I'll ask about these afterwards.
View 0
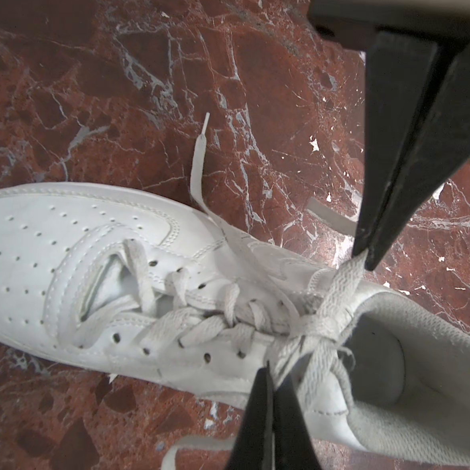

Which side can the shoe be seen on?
left
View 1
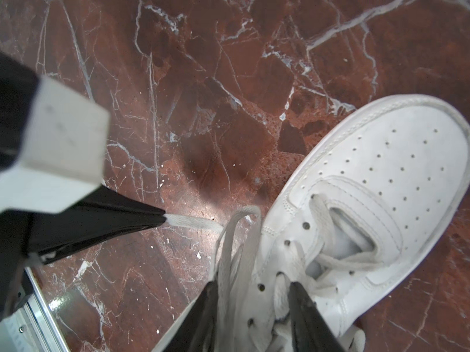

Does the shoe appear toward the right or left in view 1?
right
